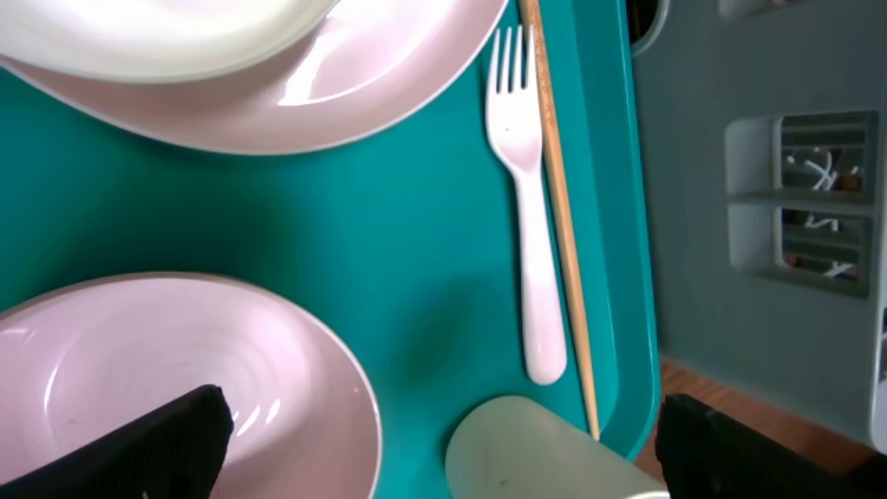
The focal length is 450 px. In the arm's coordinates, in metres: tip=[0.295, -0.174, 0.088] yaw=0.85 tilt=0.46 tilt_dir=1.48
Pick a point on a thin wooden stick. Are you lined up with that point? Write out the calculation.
Thin wooden stick: pixel (584, 358)
Spot straight below the gripper: (356, 291)
Offset right in the image ≈ 0.114 m
Offset up in the image ≈ -0.045 m
Image right, in the arm's axes = (cos(yaw), sin(yaw)) = (cos(0.85), sin(0.85)) = (0.660, 0.751)
Image up, in the arm's axes = (-sin(yaw), cos(yaw)) = (-0.751, 0.660)
Move = offset right × image right + offset up × image up = 0.114 × (0.660, 0.751) + (-0.045) × (-0.751, 0.660) = (0.109, 0.056) m
New position = tip + move = (0.295, -0.174) + (0.109, 0.056) = (0.404, -0.118) m
Length of the move = √(0.109² + 0.056²) = 0.123 m
Lined up (within 0.02 m)? 0.123 ≥ 0.02, so no
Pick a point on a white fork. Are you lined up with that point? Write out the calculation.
White fork: pixel (513, 99)
Spot straight below the gripper: (356, 291)
Offset right in the image ≈ 0.065 m
Offset up in the image ≈ 0.077 m
Image right, in the arm's axes = (cos(yaw), sin(yaw)) = (cos(0.85), sin(0.85)) = (0.660, 0.751)
Image up, in the arm's axes = (-sin(yaw), cos(yaw)) = (-0.751, 0.660)
Move = offset right × image right + offset up × image up = 0.065 × (0.660, 0.751) + 0.077 × (-0.751, 0.660) = (-0.015, 0.100) m
New position = tip + move = (0.295, -0.174) + (-0.015, 0.100) = (0.280, -0.074) m
Length of the move = √((-0.015)² + 0.100²) = 0.101 m
Lined up (within 0.02 m)? 0.101 ≥ 0.02, so no
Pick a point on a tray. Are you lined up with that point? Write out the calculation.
Tray: pixel (367, 226)
Spot straight below the gripper: (356, 291)
Offset right in the image ≈ 0.006 m
Offset up in the image ≈ 0.027 m
Image right, in the arm's axes = (cos(yaw), sin(yaw)) = (cos(0.85), sin(0.85)) = (0.660, 0.751)
Image up, in the arm's axes = (-sin(yaw), cos(yaw)) = (-0.751, 0.660)
Move = offset right × image right + offset up × image up = 0.006 × (0.660, 0.751) + 0.027 × (-0.751, 0.660) = (-0.016, 0.022) m
New position = tip + move = (0.295, -0.174) + (-0.016, 0.022) = (0.279, -0.152) m
Length of the move = √((-0.016)² + 0.022²) = 0.027 m
Lined up (within 0.02 m)? 0.027 ≥ 0.02, so no
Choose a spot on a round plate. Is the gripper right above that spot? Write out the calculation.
Round plate: pixel (390, 49)
Spot straight below the gripper: (356, 291)
Offset right in the image ≈ 0.014 m
Offset up in the image ≈ 0.092 m
Image right, in the arm's axes = (cos(yaw), sin(yaw)) = (cos(0.85), sin(0.85)) = (0.660, 0.751)
Image up, in the arm's axes = (-sin(yaw), cos(yaw)) = (-0.751, 0.660)
Move = offset right × image right + offset up × image up = 0.014 × (0.660, 0.751) + 0.092 × (-0.751, 0.660) = (-0.060, 0.071) m
New position = tip + move = (0.295, -0.174) + (-0.060, 0.071) = (0.235, -0.103) m
Length of the move = √((-0.060)² + 0.071²) = 0.093 m
Lined up (within 0.02 m)? 0.093 ≥ 0.02, so no
